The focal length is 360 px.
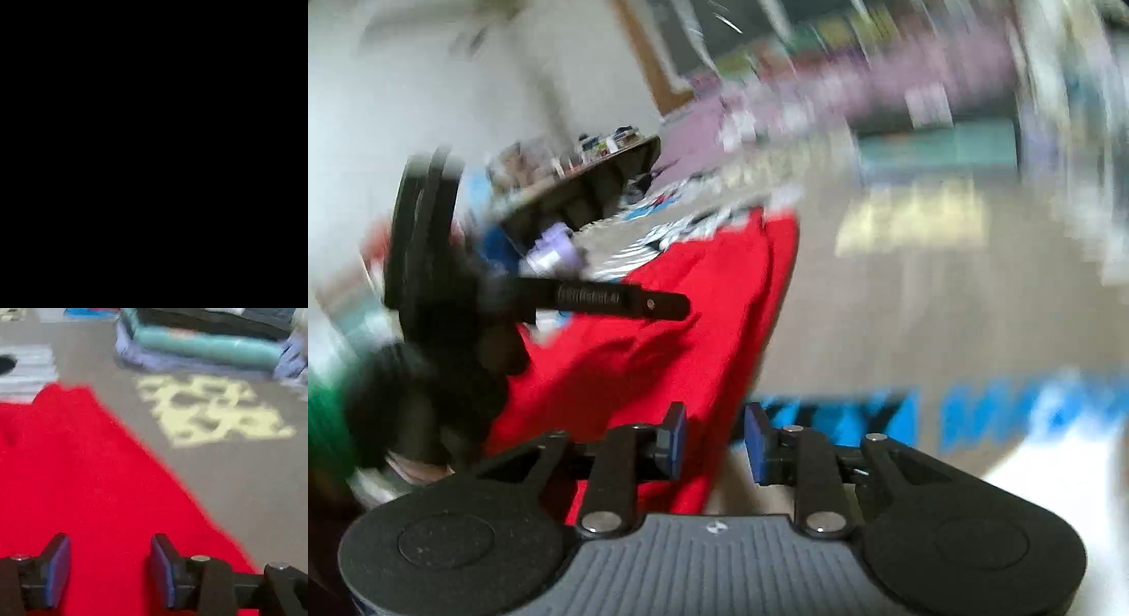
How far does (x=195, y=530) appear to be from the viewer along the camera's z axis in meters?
0.20

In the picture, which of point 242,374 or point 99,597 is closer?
point 99,597

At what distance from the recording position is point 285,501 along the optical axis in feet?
0.86

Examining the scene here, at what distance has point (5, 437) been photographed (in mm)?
250

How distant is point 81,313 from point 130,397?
13.13 inches

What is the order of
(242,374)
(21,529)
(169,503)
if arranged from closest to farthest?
1. (21,529)
2. (169,503)
3. (242,374)

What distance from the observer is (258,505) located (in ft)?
0.84

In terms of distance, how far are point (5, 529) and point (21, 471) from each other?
0.05 m

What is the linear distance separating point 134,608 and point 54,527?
0.206ft

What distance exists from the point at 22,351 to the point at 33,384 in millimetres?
102

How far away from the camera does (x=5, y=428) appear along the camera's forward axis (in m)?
0.26

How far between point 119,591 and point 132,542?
3.2cm

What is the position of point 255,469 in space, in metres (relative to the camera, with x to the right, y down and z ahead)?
(0.085, 0.006, 0.291)

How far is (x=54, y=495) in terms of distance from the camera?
8.14 inches

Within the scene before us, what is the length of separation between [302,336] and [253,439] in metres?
0.53

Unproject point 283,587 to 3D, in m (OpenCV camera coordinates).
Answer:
(0.034, 0.032, 0.084)

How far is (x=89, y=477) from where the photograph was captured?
22.3 centimetres

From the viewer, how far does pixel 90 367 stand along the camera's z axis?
1.314 ft

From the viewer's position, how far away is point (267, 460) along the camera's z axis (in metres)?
0.30

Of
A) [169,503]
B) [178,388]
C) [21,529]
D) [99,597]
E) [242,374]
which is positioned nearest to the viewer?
[99,597]

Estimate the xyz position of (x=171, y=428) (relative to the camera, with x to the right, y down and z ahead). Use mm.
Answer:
(16, -31, 322)

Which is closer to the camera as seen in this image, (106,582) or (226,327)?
(106,582)

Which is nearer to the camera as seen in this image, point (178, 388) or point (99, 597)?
point (99, 597)
